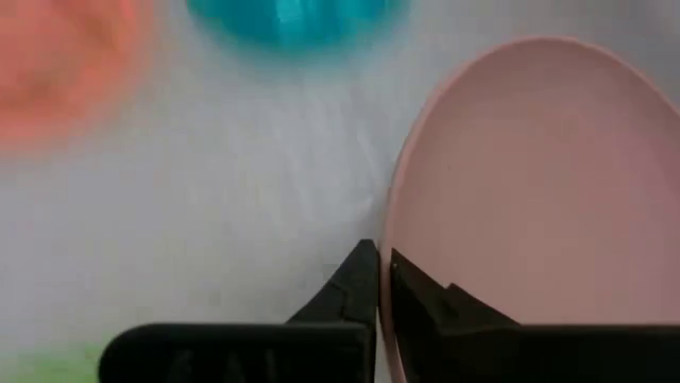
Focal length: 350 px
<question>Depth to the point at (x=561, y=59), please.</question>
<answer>14.5 cm.</answer>
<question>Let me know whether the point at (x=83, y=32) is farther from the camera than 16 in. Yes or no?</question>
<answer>No.</answer>
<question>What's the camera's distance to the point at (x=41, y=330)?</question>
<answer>17.4 cm.</answer>
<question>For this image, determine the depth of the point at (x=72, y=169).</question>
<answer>19.3 cm.</answer>
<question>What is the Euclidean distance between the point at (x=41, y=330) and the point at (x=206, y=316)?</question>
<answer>8.4 cm.</answer>
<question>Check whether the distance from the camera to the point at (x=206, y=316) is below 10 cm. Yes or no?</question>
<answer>No.</answer>
